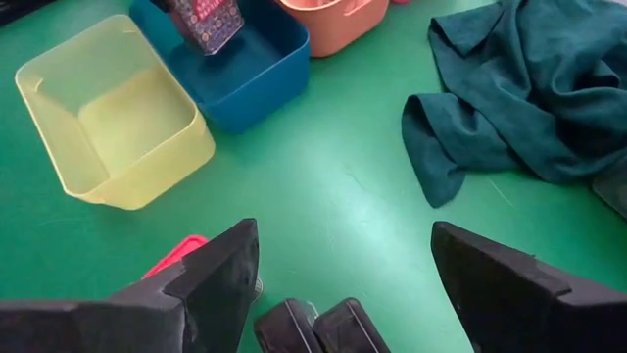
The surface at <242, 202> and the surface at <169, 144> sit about 0.085 meters from each other.
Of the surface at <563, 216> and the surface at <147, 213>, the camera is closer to the surface at <563, 216>.
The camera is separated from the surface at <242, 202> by 0.314 meters.
